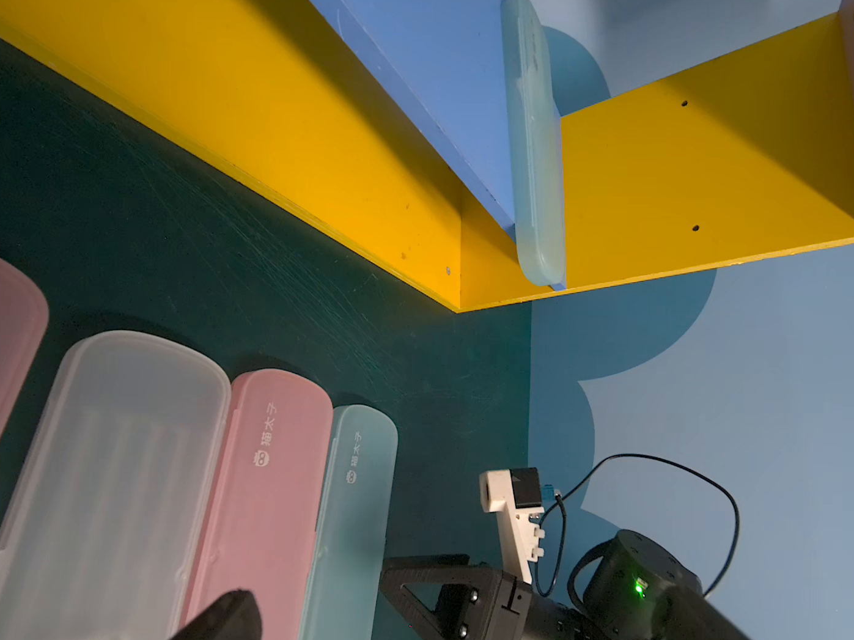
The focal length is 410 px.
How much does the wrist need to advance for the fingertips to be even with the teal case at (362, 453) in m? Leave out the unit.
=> 0.204
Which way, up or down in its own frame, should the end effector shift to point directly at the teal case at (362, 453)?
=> down
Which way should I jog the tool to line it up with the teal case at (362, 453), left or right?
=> left
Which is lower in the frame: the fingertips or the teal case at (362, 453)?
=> the fingertips
